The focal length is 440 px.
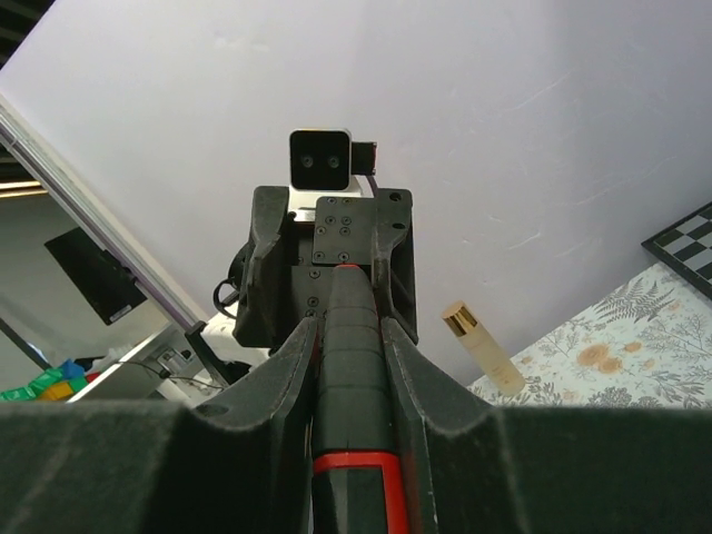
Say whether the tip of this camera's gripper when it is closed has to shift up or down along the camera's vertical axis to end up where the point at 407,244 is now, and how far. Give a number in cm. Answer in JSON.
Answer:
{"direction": "up", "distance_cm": 3.6}

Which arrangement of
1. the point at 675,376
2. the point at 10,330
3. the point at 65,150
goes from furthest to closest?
the point at 10,330 > the point at 65,150 > the point at 675,376

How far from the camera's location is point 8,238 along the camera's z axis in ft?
9.719

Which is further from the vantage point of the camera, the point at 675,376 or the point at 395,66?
the point at 395,66

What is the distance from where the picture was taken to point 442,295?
0.779m

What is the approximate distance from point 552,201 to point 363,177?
1.040 feet

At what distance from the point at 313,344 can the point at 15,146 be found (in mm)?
930

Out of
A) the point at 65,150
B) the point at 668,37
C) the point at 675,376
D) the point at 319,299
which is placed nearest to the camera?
the point at 319,299

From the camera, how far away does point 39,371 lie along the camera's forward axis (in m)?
2.763

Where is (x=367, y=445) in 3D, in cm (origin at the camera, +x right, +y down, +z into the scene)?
(0.2, 3.4, 8.6)

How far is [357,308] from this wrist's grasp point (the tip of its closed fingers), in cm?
1.9

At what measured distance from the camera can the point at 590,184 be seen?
0.709 m

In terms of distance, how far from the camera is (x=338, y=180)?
306 millimetres

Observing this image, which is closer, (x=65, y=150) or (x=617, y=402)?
(x=617, y=402)

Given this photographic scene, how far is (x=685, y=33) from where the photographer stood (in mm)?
642

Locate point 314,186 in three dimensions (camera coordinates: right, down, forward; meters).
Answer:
(-0.029, -0.060, 0.307)

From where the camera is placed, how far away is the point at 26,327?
2.815 m

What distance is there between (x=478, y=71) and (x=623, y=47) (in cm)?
21.6

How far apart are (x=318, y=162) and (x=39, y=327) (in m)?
3.314

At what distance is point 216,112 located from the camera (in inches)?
28.80

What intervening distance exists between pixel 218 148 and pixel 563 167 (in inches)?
22.67

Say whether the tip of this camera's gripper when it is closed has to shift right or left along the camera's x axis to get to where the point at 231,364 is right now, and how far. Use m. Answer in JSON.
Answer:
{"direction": "left", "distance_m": 0.160}

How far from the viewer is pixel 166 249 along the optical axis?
0.809 meters

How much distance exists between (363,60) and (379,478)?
712mm

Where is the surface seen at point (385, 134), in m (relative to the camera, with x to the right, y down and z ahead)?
(0.048, -0.226, 0.715)

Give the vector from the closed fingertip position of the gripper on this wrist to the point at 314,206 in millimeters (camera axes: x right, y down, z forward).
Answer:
(-27, -63, 145)

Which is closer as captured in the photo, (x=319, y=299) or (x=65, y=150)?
(x=319, y=299)
